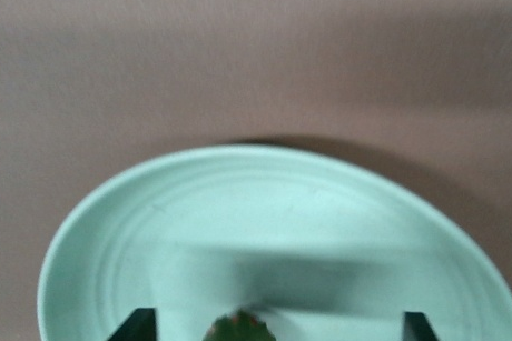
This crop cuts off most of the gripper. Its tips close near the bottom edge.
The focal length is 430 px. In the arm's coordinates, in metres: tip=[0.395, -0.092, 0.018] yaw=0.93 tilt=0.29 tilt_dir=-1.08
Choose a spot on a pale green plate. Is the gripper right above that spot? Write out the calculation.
Pale green plate: pixel (281, 227)
Where the gripper would land: (289, 301)
Gap right in the image ≈ -0.001 m
Gap up in the image ≈ 0.037 m
Image right, in the arm's axes = (cos(yaw), sin(yaw)) = (cos(0.93), sin(0.93)) = (0.598, 0.802)
Image up, in the arm's axes = (-sin(yaw), cos(yaw)) = (-0.802, 0.598)
Move = gap right × image right + gap up × image up = -0.001 × (0.598, 0.802) + 0.037 × (-0.802, 0.598) = (-0.030, 0.021) m
Target = tip + move = (0.395, -0.092) + (-0.030, 0.021) = (0.365, -0.071) m
Distance to move = √((-0.030)² + 0.021²) = 0.037 m
Lined up (within 0.02 m)? 0.037 ≥ 0.02, so no
